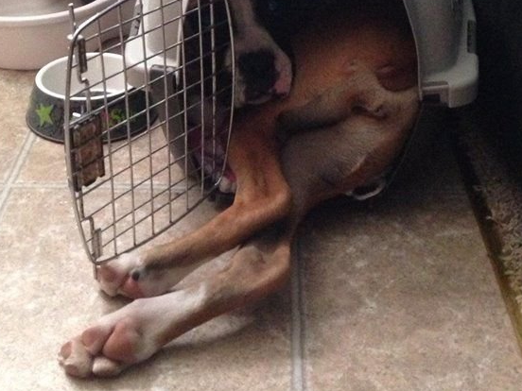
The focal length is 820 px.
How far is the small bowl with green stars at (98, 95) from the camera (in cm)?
127.4
